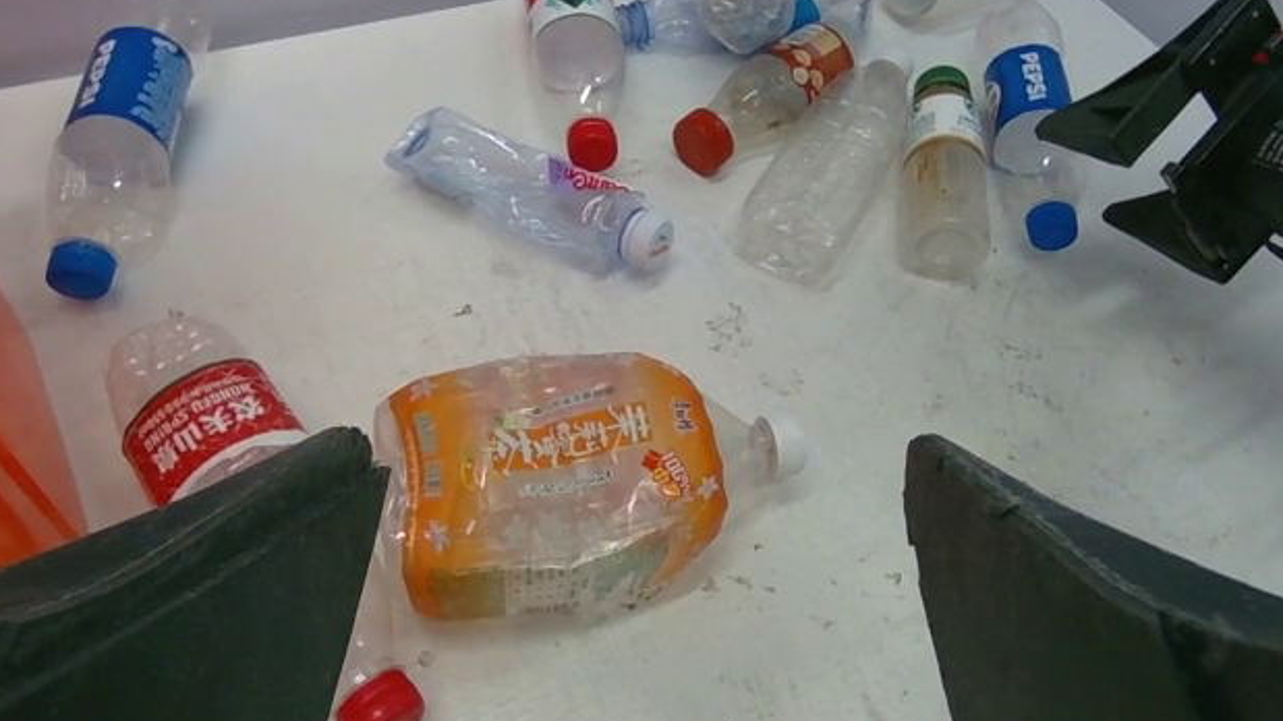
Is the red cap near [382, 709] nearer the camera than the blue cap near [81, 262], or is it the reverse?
Going with the red cap.
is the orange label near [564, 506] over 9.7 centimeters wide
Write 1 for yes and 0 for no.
1
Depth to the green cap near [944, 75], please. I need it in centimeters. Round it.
Close to 63 centimeters.
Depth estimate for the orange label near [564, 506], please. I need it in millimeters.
Roughly 385 millimeters from the viewpoint.
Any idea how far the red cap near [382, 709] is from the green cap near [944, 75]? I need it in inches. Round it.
Roughly 21 inches in a straight line.
